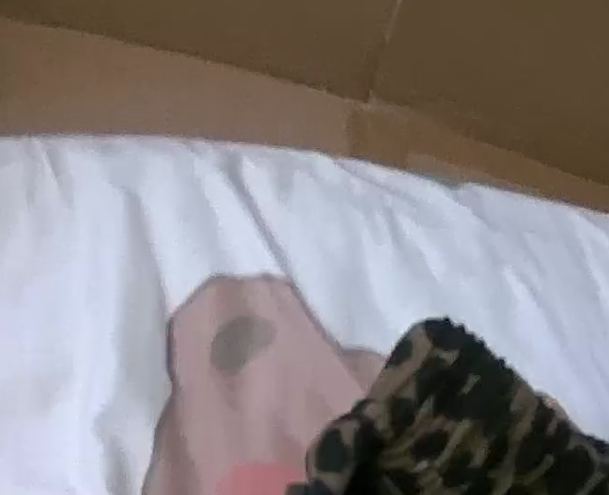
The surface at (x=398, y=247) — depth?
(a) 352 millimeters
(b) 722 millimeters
(a) 352 millimeters
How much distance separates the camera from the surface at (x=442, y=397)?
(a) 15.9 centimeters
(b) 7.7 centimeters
(a) 15.9 centimeters
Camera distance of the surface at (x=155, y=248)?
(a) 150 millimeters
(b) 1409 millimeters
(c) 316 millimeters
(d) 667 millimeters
(c) 316 millimeters
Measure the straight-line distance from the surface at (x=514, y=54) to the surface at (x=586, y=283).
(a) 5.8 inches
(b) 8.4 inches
(a) 5.8 inches
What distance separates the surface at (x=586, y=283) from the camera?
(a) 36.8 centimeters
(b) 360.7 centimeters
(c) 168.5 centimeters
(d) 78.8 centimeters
(a) 36.8 centimeters
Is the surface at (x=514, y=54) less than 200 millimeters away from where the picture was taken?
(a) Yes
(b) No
(b) No
